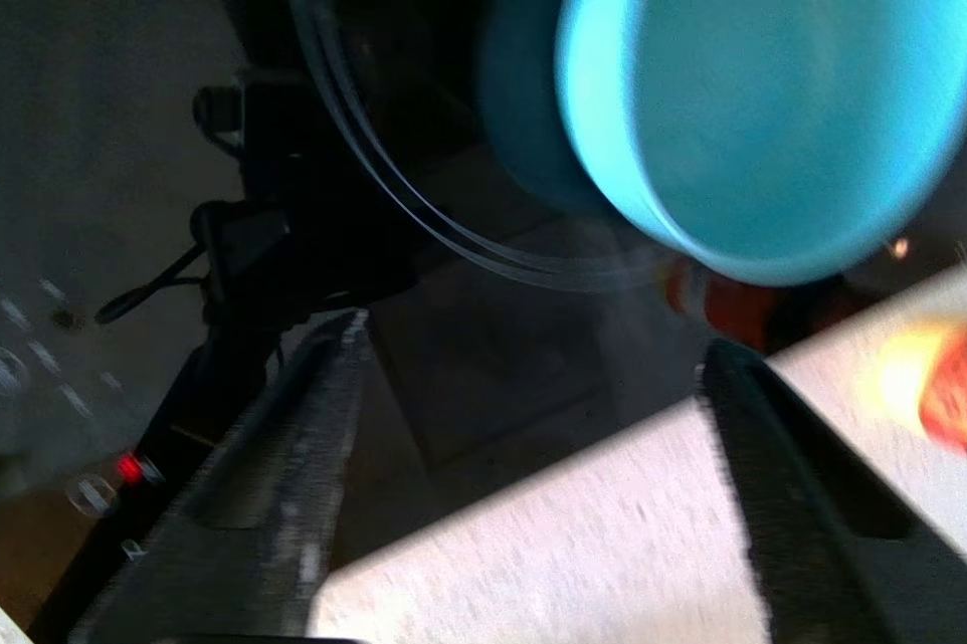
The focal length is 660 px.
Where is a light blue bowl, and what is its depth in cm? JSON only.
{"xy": [768, 114], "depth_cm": 21.4}
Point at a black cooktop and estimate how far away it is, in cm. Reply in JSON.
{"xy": [26, 167], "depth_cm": 16.9}
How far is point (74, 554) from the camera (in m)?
0.21
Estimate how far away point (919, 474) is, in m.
0.32
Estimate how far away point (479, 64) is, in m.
0.20
